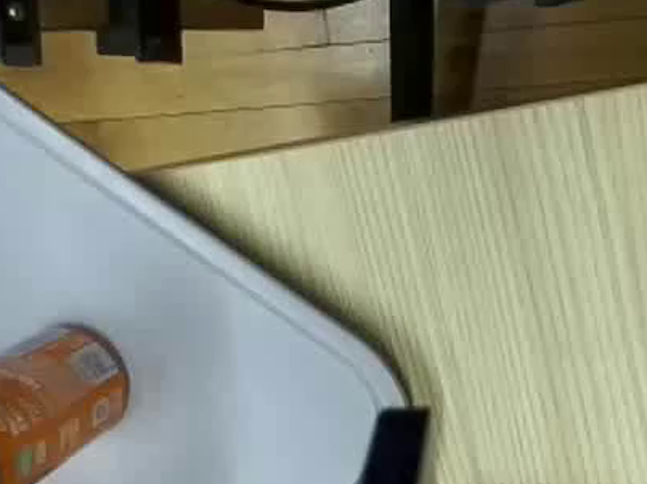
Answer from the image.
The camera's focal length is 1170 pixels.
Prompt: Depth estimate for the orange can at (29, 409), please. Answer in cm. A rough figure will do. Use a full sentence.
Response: The distance from the camera to the orange can at (29, 409) is 51 centimeters.

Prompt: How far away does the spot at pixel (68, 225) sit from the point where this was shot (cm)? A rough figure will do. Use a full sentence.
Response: The spot at pixel (68, 225) sits 57 centimeters from the camera.

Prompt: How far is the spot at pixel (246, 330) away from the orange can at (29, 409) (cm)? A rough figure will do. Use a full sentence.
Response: Taking depth into account, the spot at pixel (246, 330) and the orange can at (29, 409) are 10 centimeters apart.

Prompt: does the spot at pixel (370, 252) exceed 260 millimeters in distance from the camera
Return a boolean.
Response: true

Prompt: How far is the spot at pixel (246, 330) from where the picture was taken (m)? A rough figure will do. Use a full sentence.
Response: Looking through the camera, the spot at pixel (246, 330) is about 0.55 meters away.

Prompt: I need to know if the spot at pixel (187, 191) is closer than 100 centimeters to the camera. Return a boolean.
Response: true

